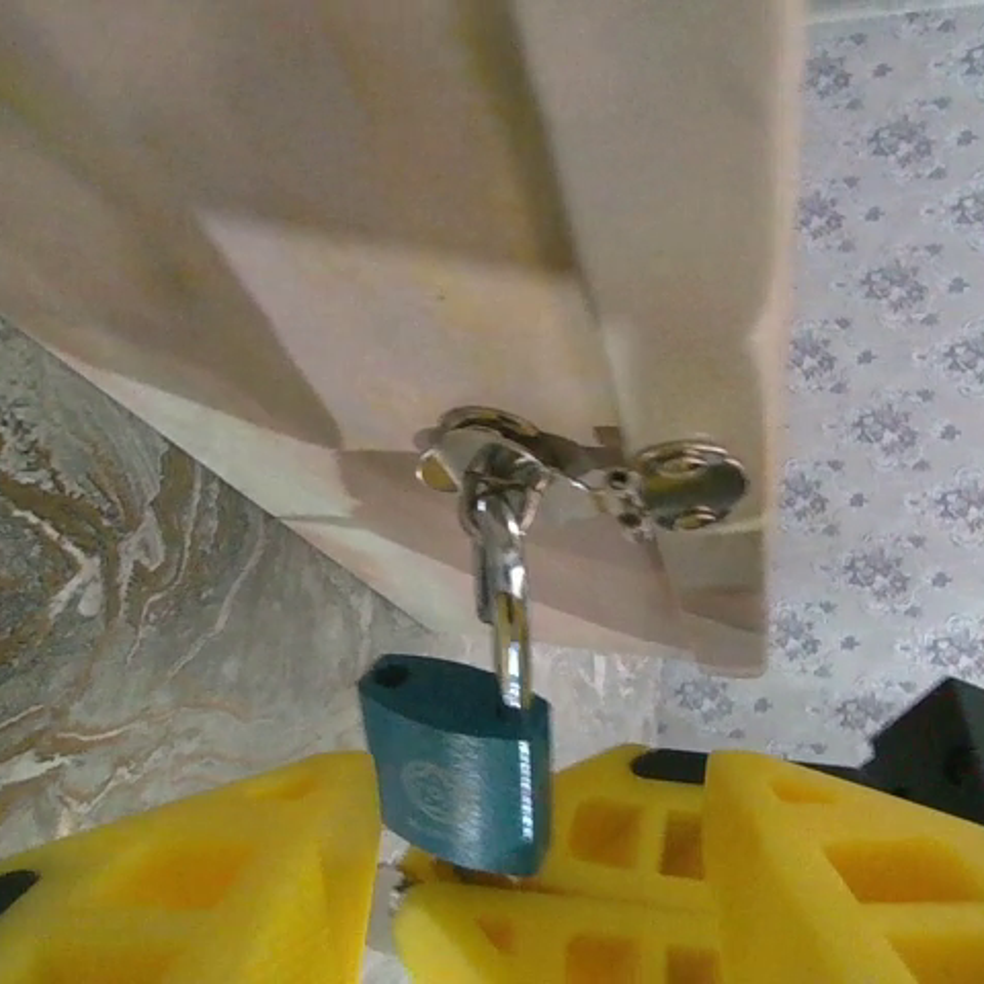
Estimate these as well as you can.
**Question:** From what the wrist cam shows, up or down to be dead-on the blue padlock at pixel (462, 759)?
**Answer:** up

